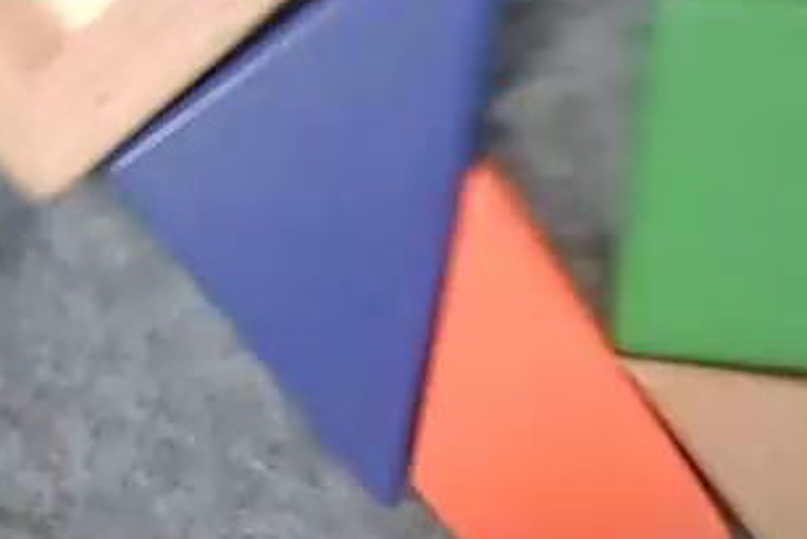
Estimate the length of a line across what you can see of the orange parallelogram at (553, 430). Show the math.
Real size ≈ 2.7 cm
Edges: (433, 509), (632, 380)
Apparent size = √((632 − 433)² + (509 − 380)²) = 237 px
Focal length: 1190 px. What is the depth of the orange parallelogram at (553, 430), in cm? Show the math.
Depth = focal length × real size ÷ apparent size = 1190 × 2.7 ÷ 237 = 13.6 cm
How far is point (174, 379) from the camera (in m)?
0.138
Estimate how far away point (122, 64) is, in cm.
11.2
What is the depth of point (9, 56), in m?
0.114
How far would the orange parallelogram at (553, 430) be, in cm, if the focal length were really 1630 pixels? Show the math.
Depth = focal length × real size ÷ apparent size = 1630 × 2.7 ÷ 237 = 18.6 cm
